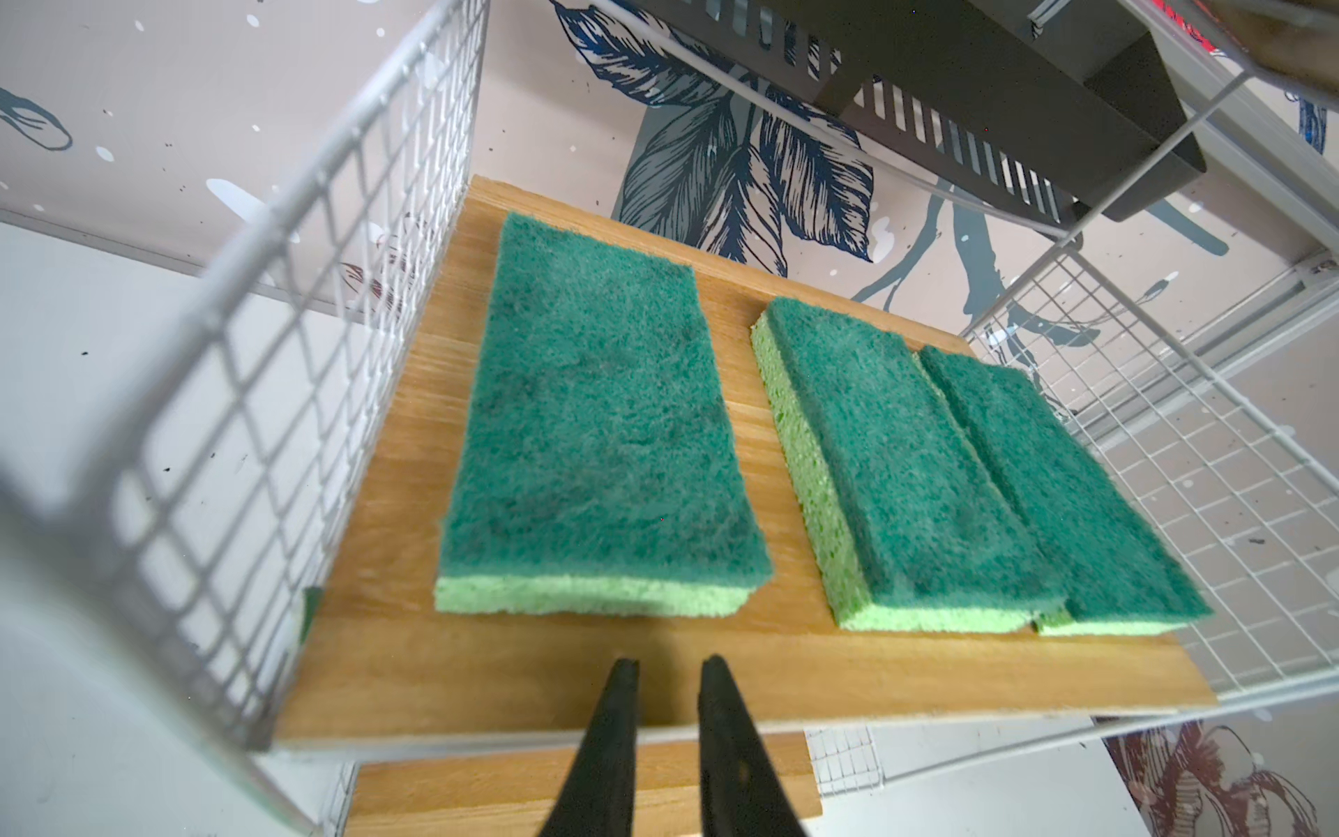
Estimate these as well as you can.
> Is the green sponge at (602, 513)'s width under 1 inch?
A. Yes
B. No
B. No
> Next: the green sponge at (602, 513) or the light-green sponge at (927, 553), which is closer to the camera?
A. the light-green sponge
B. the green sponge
B. the green sponge
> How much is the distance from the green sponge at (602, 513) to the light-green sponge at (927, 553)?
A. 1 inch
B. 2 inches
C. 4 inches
C. 4 inches
